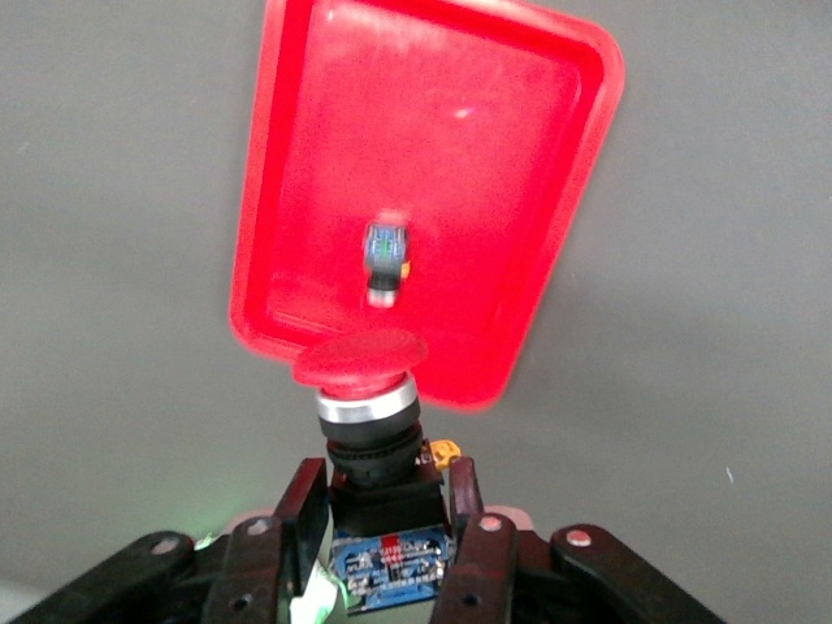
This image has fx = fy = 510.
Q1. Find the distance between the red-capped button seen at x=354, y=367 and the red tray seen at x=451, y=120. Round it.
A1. 32 centimeters

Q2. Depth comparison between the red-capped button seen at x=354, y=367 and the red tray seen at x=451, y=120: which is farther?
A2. the red tray

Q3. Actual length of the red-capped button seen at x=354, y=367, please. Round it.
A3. 4 centimeters

